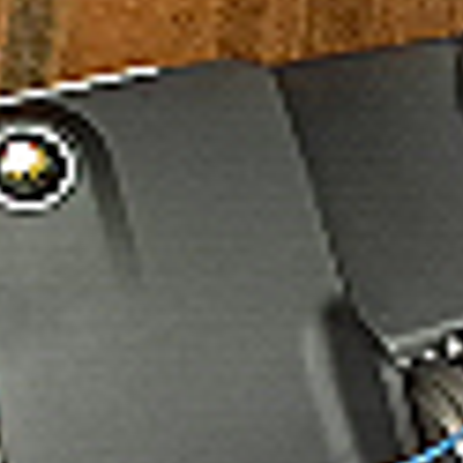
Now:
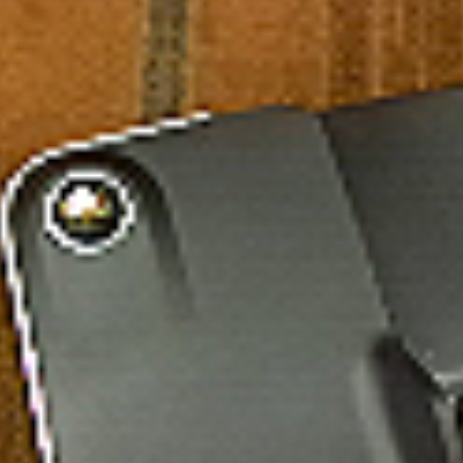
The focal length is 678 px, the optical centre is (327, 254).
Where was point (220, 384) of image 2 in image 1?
[166, 347]
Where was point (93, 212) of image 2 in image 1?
[32, 168]
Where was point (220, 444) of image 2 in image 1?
[166, 407]
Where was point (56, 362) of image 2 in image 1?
out of view
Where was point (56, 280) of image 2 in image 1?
out of view
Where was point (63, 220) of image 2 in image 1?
out of view
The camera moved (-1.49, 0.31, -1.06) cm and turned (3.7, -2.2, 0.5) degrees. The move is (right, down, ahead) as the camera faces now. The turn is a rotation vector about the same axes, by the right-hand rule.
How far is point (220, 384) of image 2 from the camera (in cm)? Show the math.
Same point in image 1: (166, 347)
Lens distortion: small
Corrected for the turn = (166, 347) rotated by (-3.7, 2.2, -0.5) degrees = (193, 392)
Disparity in x = 193 - 220 = -27 px
Pixels from centre = 193 - 327 = -134 px
Depth = (focal length * move right - pixels from centre * move ahead) / disparity = (678 * (-1.49) - (-134) * (-1.06)) / (-27) = (-1010.22 - 142.04) / (-27) = -1152.26 / (-27) = 42.7 cm
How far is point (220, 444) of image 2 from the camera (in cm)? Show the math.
Same point in image 1: (166, 407)
Lens distortion: small
Corrected for the turn = (166, 407) rotated by (-3.7, 2.2, -0.5) degrees = (192, 454)
Disparity in x = 192 - 220 = -28 px
Pixels from centre = 192 - 327 = -135 px
Depth = (focal length * move right - pixels from centre * move ahead) / disparity = (678 * (-1.49) - (-135) * (-1.06)) / (-28) = (-1010.22 - 143.1) / (-28) = -1153.32 / (-28) = 41.2 cm
